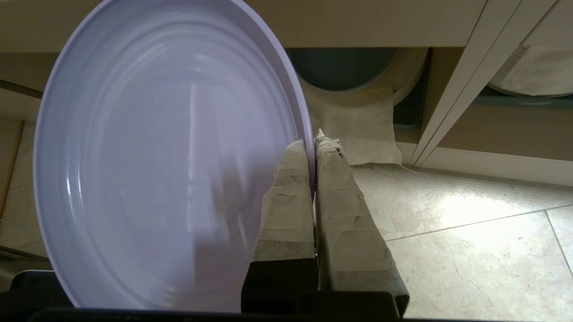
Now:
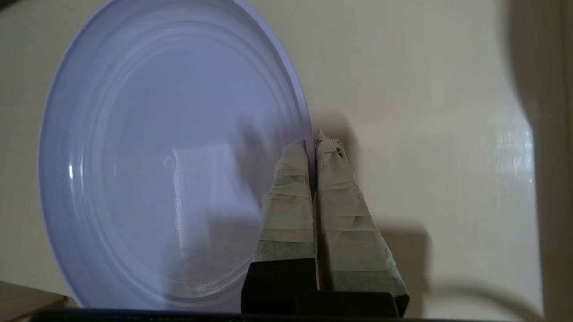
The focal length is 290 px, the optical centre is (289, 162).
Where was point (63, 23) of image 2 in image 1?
out of view
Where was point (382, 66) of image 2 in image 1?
out of view
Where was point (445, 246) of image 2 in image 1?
out of view
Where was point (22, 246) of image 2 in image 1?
out of view
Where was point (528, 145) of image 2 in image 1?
out of view
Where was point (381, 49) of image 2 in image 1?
out of view
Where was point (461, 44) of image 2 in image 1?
out of view
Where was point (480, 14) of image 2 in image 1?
out of view
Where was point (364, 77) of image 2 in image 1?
out of view
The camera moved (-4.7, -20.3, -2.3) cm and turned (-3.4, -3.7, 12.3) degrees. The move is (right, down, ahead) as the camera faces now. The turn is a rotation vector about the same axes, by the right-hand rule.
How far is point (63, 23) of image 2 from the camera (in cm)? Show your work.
In image 1: out of view, so can't triangulate
Depth ≈ 23.4 cm
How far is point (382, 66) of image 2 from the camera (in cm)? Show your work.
In image 1: out of view, so can't triangulate
Depth ≈ 13.3 cm
